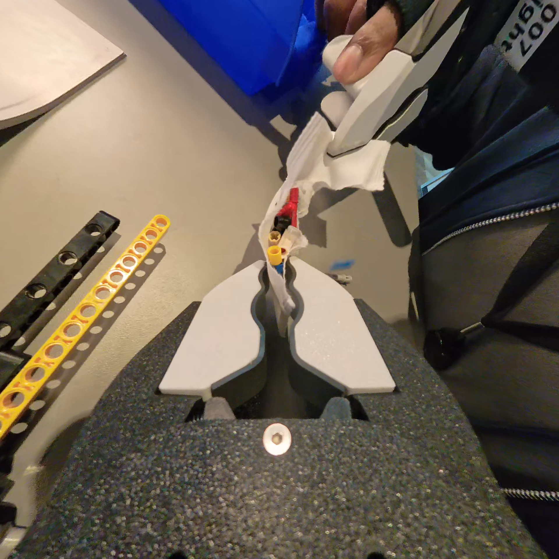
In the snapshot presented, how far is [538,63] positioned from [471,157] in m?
0.116

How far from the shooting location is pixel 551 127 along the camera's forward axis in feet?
0.618

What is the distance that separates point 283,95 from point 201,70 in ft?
0.259

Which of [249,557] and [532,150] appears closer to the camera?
[249,557]

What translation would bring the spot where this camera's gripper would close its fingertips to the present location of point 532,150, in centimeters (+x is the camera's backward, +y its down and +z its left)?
(-5.0, -9.7, -21.1)

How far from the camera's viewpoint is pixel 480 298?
0.199 meters

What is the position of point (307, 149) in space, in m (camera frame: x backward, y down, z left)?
(-0.125, -0.069, -0.015)

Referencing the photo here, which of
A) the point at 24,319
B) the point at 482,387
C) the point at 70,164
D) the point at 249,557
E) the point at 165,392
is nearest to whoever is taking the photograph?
the point at 249,557

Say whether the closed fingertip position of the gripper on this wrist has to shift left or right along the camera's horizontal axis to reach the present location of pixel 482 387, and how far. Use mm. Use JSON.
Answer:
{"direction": "right", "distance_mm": 160}

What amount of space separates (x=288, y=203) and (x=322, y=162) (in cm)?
4.0

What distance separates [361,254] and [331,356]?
163 millimetres

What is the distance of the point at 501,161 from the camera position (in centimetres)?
21.6

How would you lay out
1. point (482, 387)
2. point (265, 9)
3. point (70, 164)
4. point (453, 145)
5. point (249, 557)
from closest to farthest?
point (249, 557) < point (70, 164) < point (265, 9) < point (482, 387) < point (453, 145)

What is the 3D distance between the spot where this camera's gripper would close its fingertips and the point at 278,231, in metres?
0.025

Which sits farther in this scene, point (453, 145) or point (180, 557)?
point (453, 145)

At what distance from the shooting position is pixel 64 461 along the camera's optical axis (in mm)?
92

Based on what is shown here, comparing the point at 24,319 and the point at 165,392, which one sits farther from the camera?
the point at 24,319

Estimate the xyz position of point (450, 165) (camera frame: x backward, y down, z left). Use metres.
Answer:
(-0.330, -0.160, -0.241)

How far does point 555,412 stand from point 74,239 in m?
0.290

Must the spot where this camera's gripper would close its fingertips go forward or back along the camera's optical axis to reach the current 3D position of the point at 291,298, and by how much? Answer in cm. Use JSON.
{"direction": "back", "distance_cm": 4.1}

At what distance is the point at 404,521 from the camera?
3.9cm

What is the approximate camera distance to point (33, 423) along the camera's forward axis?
0.091 m

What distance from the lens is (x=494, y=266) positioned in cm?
19.7

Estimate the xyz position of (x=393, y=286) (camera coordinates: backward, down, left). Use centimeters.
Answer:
(-22.6, 0.7, -11.0)

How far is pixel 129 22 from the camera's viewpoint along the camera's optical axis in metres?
0.163

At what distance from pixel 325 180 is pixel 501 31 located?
16.6 cm

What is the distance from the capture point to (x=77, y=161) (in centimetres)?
12.4
